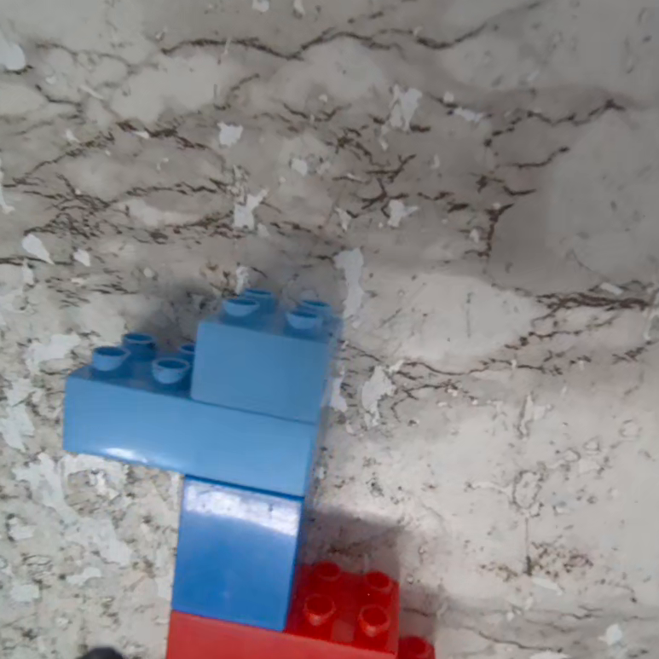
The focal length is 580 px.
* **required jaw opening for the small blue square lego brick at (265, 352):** 0.03 meters
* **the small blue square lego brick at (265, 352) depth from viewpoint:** 0.14 meters
